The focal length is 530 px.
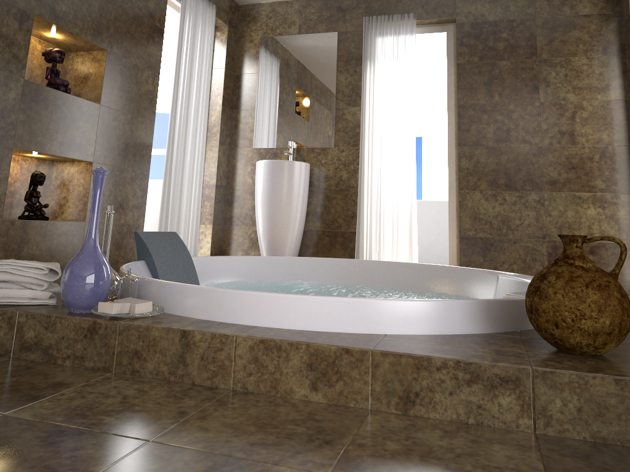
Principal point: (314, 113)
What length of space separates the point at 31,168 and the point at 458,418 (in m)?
2.85

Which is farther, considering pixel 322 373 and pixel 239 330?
pixel 239 330

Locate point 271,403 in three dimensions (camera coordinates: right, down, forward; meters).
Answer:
(-0.10, 0.64, 1.18)

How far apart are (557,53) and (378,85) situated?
1.46 m

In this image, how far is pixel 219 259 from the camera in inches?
111

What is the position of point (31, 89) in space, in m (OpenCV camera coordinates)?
(-1.49, -0.13, 2.80)

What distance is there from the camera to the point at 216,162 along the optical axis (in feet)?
15.6

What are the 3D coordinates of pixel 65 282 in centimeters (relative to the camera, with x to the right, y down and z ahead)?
(-69, 47, 148)

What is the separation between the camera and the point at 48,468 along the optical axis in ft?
2.74

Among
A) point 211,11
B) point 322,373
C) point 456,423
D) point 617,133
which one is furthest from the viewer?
point 211,11

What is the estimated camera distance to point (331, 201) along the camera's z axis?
15.0ft

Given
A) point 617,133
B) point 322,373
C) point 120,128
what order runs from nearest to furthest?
point 322,373 < point 120,128 < point 617,133

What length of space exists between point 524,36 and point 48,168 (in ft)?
12.1

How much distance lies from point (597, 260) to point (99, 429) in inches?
151

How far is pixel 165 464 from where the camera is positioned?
0.86 m

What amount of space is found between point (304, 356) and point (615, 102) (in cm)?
373

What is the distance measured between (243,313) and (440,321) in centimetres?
52

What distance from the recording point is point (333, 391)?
1.19 meters

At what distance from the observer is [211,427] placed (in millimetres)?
1025

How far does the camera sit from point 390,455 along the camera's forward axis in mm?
933

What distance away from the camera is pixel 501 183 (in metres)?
4.19

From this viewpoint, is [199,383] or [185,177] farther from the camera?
[185,177]

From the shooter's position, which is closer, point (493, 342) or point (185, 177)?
point (493, 342)
